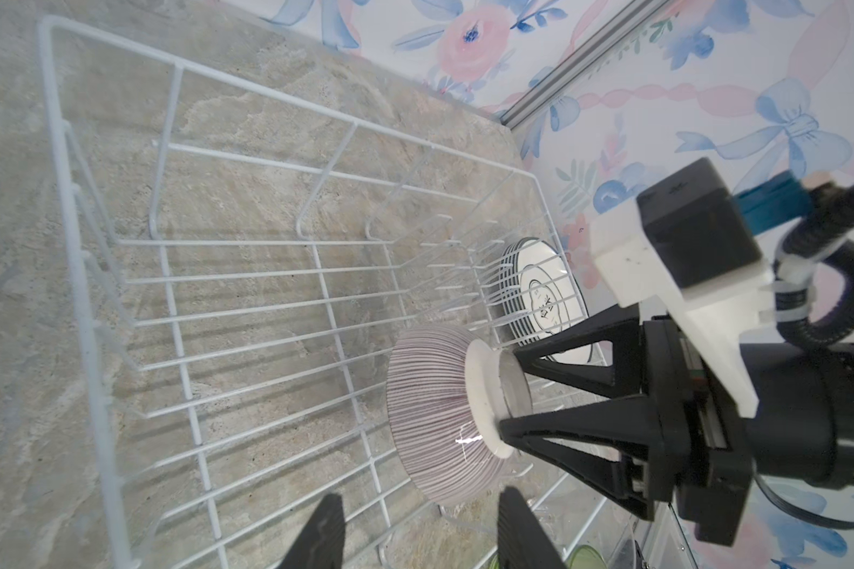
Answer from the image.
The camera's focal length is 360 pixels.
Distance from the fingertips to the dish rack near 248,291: 24.2 centimetres.
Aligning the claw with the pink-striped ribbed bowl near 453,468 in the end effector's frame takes 2.3 centimetres to the right and 7.9 centimetres down.
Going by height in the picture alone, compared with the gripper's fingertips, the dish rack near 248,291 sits higher.
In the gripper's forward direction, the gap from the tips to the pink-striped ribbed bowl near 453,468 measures 8.0 centimetres.
